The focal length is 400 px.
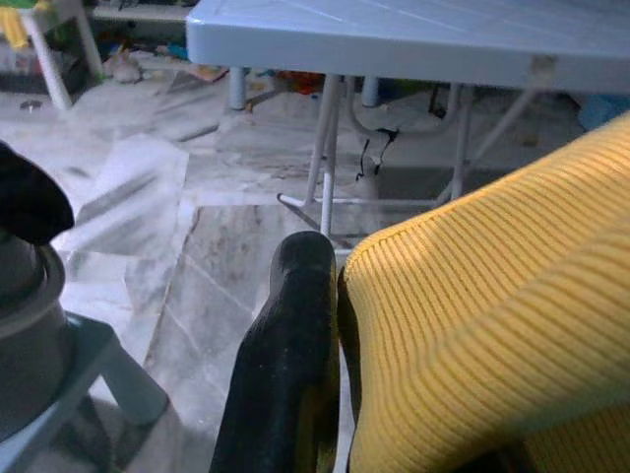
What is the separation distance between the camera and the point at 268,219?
120.9 centimetres

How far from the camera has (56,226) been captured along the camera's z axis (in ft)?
1.448

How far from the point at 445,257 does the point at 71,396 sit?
2.119ft

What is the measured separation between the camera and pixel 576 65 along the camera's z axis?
0.450m

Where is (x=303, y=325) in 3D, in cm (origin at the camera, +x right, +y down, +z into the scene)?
(-0.2, 1.5, 6.5)

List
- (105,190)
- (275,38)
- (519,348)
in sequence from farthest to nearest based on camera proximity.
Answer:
(105,190) → (275,38) → (519,348)

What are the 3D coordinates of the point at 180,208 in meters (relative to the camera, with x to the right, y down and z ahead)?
(-0.418, -0.080, 1.210)

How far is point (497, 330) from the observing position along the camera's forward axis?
6.4 centimetres

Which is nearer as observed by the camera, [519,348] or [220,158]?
[519,348]

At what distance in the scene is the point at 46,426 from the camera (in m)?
0.520

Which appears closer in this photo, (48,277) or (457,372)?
(457,372)

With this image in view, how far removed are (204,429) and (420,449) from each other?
2.710 ft

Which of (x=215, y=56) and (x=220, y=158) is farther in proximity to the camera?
(x=220, y=158)

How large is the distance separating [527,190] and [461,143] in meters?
0.909

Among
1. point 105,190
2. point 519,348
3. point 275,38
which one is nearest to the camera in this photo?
point 519,348

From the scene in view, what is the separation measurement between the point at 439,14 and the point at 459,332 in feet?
1.871

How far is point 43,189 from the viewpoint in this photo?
16.52 inches

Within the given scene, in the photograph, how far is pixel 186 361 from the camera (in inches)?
34.18

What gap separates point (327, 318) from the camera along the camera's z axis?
0.221ft

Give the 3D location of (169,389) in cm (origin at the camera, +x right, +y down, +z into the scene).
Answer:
(-30.8, 32.4, 82.3)

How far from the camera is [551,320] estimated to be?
0.197ft

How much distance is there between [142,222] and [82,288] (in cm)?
25.7

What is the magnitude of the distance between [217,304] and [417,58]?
746 mm
